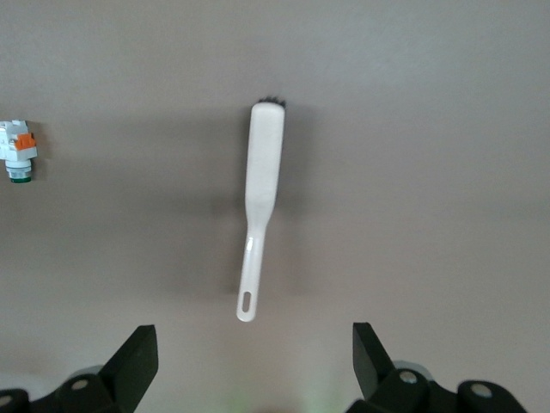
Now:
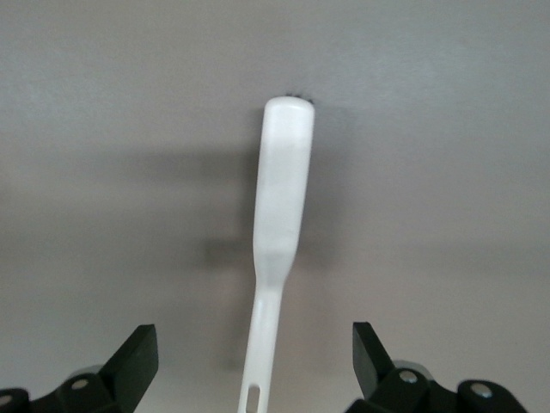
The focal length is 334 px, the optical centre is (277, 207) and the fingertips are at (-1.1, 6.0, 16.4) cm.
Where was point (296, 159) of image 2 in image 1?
[273, 145]
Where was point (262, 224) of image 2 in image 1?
[250, 187]
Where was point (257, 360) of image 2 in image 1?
[249, 277]
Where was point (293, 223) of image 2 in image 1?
[272, 186]
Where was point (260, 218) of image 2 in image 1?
[249, 183]
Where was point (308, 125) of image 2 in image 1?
[282, 122]
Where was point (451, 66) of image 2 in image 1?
[382, 78]
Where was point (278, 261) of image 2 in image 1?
[262, 211]
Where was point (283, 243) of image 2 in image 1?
[265, 199]
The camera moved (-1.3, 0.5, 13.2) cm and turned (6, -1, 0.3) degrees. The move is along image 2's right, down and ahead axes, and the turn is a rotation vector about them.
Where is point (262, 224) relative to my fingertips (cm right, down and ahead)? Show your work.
Match in image 1: (250, 187)
Lens distortion: small
Corrected for the turn = (250, 187) rotated by (-6, 1, -0.3) degrees = (256, 222)
Shift in x = 256 - 262 = -6 px, too small to triangulate
Depth: about 27.2 cm
Right of the camera = (x - centre x) * depth / focal length = (262 - 277) * 27.2 / 334 = -1.2 cm
Down from the camera = (y - centre y) * depth / focal length = (224 - 207) * 27.2 / 334 = 1.4 cm
Offset = (right, down, depth) - fingertips = (-1.2, 1.4, 27.2) - (-1.1, 6.0, 16.4) = (-0.1, -4.6, 10.8) cm
Would the fingertips close on that exact spot? no
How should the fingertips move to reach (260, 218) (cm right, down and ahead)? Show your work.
Match in image 1: (249, 183)
Lens distortion: small
Corrected for the turn = (249, 183) rotated by (-6, 1, -0.3) degrees = (255, 218)
Shift in x = 255 - 260 = -5 px, too small to triangulate
Depth: about 27.2 cm
Right of the camera = (x - centre x) * depth / focal length = (260 - 277) * 27.2 / 334 = -1.4 cm
Down from the camera = (y - centre y) * depth / focal length = (218 - 207) * 27.2 / 334 = 0.9 cm
Offset = (right, down, depth) - fingertips = (-1.4, 0.9, 27.2) - (-1.1, 6.0, 16.4) = (-0.3, -5.1, 10.8) cm
Would the fingertips close on that exact spot? no
